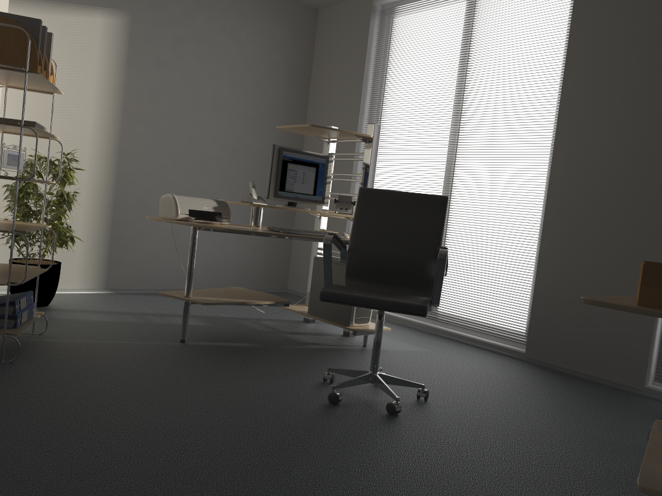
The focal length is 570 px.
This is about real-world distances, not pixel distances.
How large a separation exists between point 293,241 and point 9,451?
4.39m

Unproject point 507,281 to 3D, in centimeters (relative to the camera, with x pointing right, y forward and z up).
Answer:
(132, 431, -25)

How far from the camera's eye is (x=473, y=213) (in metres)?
4.69

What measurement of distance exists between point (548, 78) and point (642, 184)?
115 centimetres

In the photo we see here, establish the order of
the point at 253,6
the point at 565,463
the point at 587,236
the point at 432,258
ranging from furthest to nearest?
the point at 253,6
the point at 587,236
the point at 432,258
the point at 565,463

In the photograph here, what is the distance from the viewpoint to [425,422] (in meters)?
2.58

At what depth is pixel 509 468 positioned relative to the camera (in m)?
2.17

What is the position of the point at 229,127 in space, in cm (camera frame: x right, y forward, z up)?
(-96, 547, 115)

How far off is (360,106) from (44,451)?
430 cm

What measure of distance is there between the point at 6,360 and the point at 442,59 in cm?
403

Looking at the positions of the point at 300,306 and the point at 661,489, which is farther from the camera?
the point at 300,306

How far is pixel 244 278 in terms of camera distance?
228 inches

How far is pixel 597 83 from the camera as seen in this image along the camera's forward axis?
12.5 ft

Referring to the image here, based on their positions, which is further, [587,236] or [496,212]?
[496,212]

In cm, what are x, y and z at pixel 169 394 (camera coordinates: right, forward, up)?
(-72, 255, -65)

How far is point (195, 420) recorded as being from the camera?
2288 mm

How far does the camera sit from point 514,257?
4.40m

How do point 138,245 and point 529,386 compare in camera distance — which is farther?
point 138,245

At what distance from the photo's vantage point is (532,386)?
11.2 feet

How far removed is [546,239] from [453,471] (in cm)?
237

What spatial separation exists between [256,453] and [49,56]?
2.40m

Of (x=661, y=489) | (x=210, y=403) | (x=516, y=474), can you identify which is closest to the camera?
(x=661, y=489)

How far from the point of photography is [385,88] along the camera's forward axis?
17.5 feet
